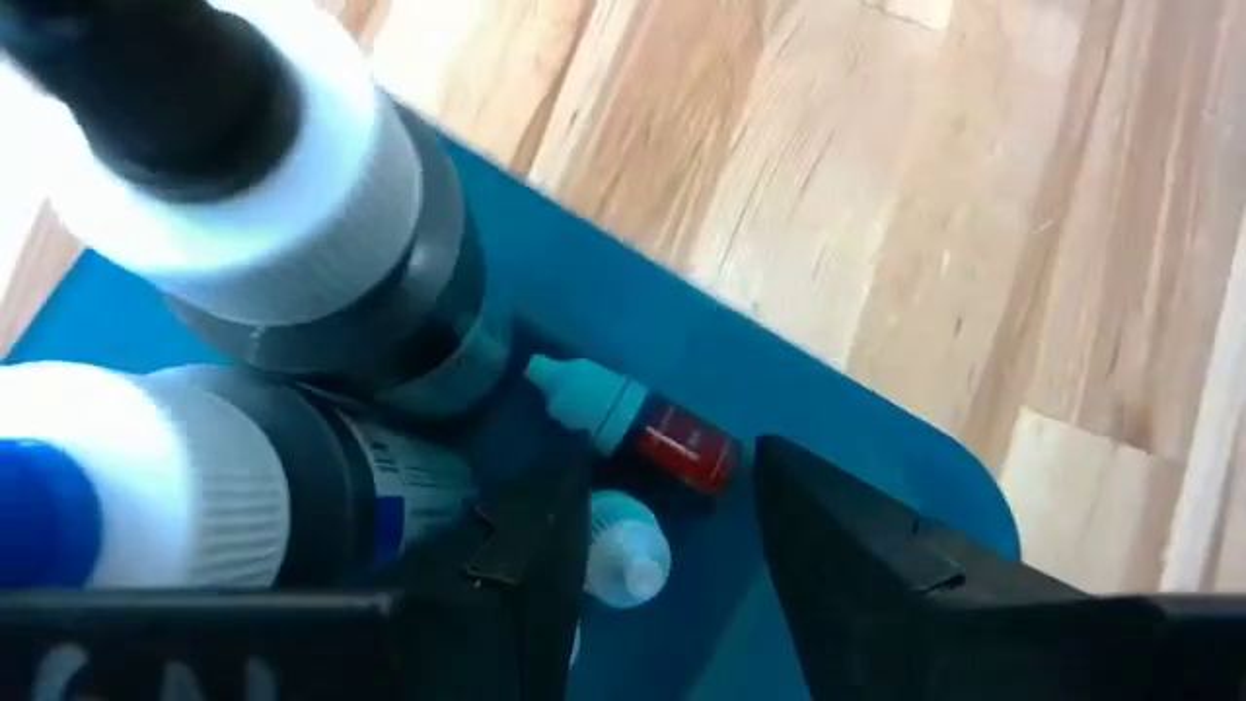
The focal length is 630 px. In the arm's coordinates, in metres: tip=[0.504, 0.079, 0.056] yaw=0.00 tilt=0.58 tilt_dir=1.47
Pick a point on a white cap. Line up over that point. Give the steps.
White cap: at (627, 546)
Spot straight below the gripper: (675, 470)
Offset right in the picture ≈ -0.010 m
Offset up in the picture ≈ -0.014 m
Picture right, in the arm's axes = (cos(yaw), sin(yaw)) = (cos(0.00), sin(0.00)) = (1.000, 0.000)
Picture up, in the arm's axes = (-sin(yaw), cos(yaw)) = (0.000, 1.000)
Move = offset right * picture right + offset up * picture up = -0.010 * (1.000, 0.000) + (-0.014) * (0.000, 1.000) = (-0.010, -0.014) m
Target = tip + move = (0.504, 0.079) + (-0.010, -0.014) = (0.494, 0.065) m
Distance to move = sqrt((-0.010)^2 + (-0.014)^2) = 0.017 m
Lined up already (within 0.02 m)? 0.017 < 0.02, so yes
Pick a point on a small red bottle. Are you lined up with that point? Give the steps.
Small red bottle: at (643, 429)
Spot straight below the gripper: (675, 470)
Offset right in the picture ≈ -0.006 m
Offset up in the picture ≈ 0.008 m
Picture right, in the arm's axes = (cos(yaw), sin(yaw)) = (cos(0.00), sin(0.00)) = (1.000, 0.000)
Picture up, in the arm's axes = (-sin(yaw), cos(yaw)) = (0.000, 1.000)
Move = offset right * picture right + offset up * picture up = -0.006 * (1.000, 0.000) + 0.008 * (0.000, 1.000) = (-0.006, 0.008) m
Target = tip + move = (0.504, 0.079) + (-0.006, 0.008) = (0.498, 0.087) m
Distance to move = sqrt((-0.006)^2 + 0.008^2) = 0.010 m
Lined up (within 0.02 m)? 0.010 < 0.02, so yes
